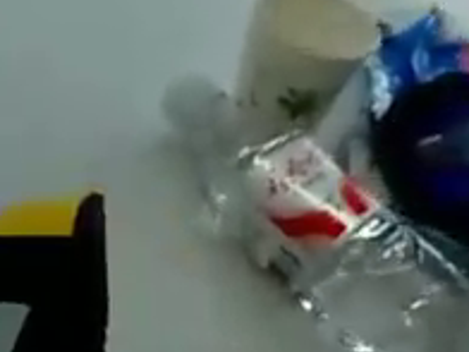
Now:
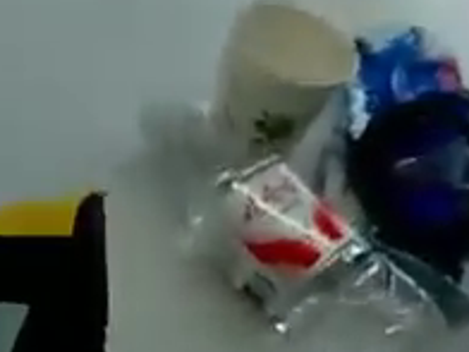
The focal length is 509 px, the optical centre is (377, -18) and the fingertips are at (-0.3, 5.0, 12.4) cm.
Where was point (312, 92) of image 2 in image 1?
[335, 65]
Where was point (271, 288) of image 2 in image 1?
[297, 264]
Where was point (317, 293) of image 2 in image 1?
[343, 267]
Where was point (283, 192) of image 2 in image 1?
[308, 166]
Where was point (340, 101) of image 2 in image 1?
[363, 82]
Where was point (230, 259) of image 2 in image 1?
[255, 237]
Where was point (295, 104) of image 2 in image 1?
[319, 78]
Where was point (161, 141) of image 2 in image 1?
[182, 124]
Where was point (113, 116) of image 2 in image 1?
[133, 101]
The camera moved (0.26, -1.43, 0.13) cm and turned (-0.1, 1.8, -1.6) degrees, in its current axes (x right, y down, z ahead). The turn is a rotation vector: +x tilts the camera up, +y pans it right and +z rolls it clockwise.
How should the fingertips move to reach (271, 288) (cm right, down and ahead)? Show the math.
Same point in image 1: (297, 264)
Lens distortion: too large to triangulate
Depth ≈ 17.7 cm
Right of the camera ≈ -4.3 cm
Down from the camera ≈ 12.4 cm
Offset = (right, down, depth) - fingertips = (-4.3, 12.4, 17.7) - (-0.3, 5.0, 12.4) = (-4.0, 7.4, 5.3) cm
Is that point where the fingertips would close? no
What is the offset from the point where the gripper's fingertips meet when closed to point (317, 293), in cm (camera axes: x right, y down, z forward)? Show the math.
Same point in image 1: (343, 267)
Lens distortion: too large to triangulate
Depth ≈ 17.6 cm
Right of the camera ≈ -2.4 cm
Down from the camera ≈ 12.5 cm
Offset = (right, down, depth) - fingertips = (-2.4, 12.5, 17.6) - (-0.3, 5.0, 12.4) = (-2.1, 7.5, 5.2) cm
Is that point where the fingertips would close? no
